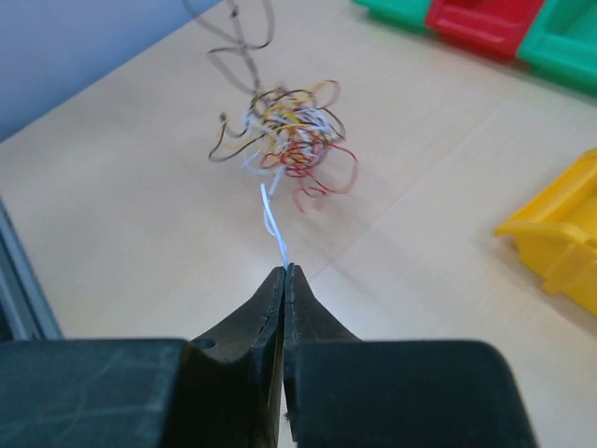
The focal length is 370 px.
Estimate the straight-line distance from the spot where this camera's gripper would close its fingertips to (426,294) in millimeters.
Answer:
199

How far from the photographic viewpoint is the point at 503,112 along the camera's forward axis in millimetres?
398

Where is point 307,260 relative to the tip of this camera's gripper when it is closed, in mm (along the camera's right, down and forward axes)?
(12, 13, 200)

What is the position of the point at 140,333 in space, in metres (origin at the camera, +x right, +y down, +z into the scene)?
(-0.149, 0.100, 0.342)

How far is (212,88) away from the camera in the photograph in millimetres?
525

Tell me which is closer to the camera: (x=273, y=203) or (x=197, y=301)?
(x=197, y=301)

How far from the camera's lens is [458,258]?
32.1 cm

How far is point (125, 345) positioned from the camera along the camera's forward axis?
0.111 ft

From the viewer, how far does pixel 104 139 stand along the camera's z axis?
509 mm

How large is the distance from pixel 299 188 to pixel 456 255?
170 mm

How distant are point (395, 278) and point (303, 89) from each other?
0.944ft

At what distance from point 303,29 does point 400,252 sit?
0.404 meters

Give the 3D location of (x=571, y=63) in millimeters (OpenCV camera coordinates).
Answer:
(275, -165, 369)

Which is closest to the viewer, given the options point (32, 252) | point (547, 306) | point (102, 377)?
point (102, 377)

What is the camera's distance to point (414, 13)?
1.532ft

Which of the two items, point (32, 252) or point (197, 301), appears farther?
point (32, 252)

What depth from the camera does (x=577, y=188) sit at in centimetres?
28.7

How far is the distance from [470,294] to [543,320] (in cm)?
5.4

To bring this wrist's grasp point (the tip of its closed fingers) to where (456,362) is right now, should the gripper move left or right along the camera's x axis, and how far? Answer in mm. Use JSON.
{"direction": "right", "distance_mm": 19}

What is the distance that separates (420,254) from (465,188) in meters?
0.086

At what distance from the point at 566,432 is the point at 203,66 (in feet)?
1.941

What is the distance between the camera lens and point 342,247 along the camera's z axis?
1.144 feet

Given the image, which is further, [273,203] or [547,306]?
[273,203]

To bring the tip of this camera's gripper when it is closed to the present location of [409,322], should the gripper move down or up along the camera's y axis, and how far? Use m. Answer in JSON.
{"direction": "down", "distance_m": 0.059}

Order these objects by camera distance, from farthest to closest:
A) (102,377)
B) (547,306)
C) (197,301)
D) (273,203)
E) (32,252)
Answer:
(32,252)
(273,203)
(197,301)
(547,306)
(102,377)

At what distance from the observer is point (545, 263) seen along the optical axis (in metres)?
0.274

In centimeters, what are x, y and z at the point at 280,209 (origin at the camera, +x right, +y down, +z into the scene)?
(-2.1, -1.8, 38.7)
